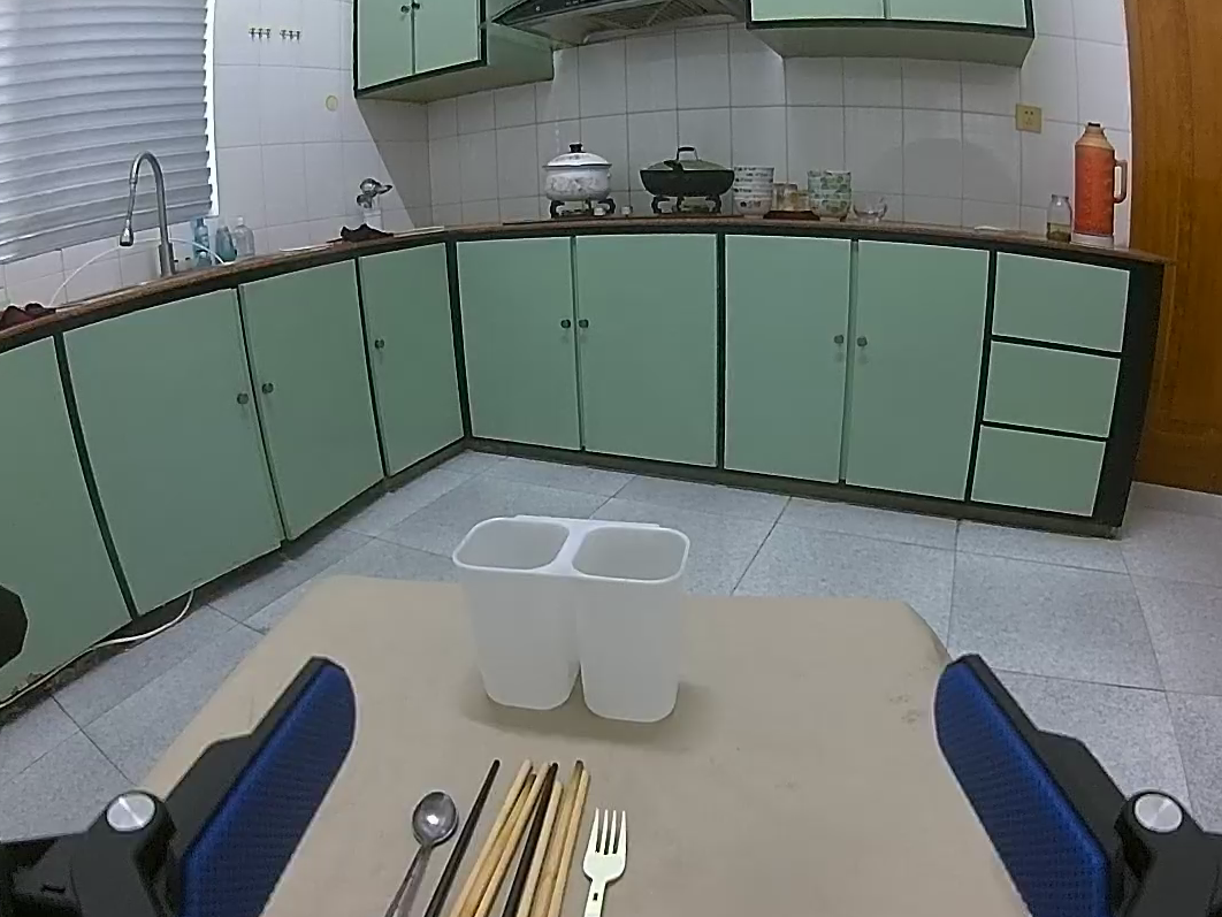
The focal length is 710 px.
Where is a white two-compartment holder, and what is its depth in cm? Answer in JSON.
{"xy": [570, 597], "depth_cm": 44.4}
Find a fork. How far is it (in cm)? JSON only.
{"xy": [601, 866], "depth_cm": 35.6}
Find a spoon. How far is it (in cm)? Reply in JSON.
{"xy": [435, 815], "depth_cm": 38.5}
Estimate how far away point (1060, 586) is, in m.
1.49
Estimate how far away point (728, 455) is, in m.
2.09
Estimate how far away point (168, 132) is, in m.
1.62
